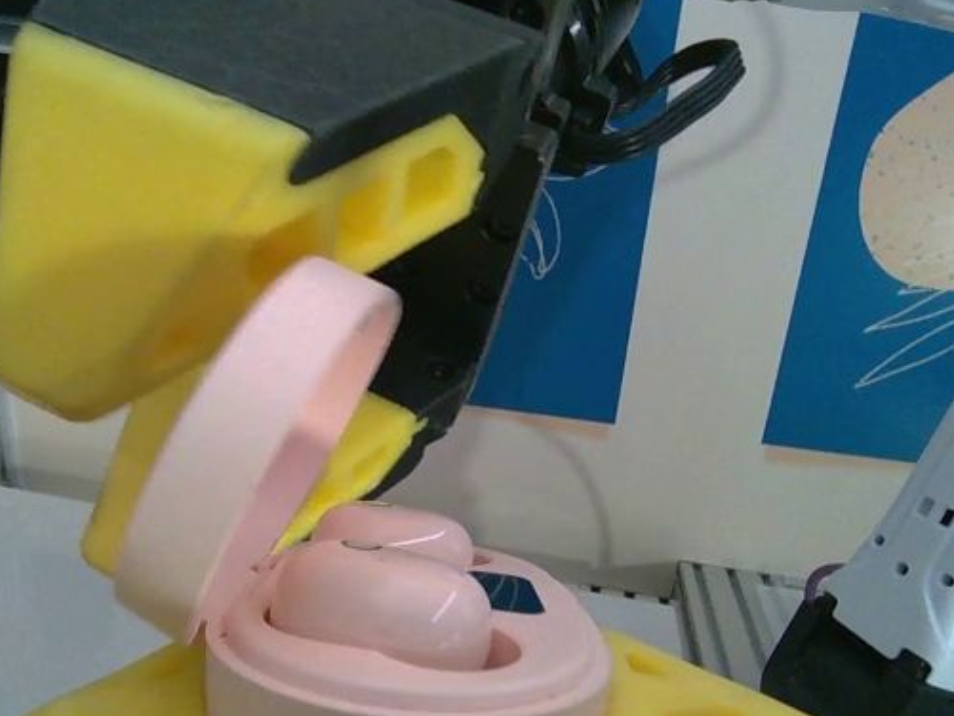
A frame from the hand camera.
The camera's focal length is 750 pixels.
Spin the picture a full turn in its own plane. Which side of the lid located at [256, 435] is the pink earbud located at [408, 606] on then, left or right?
right
To crop the lid located at [256, 435] out of this picture while leaving the pink earbud located at [408, 606] in, which edge, right or left, should the crop come from?
left
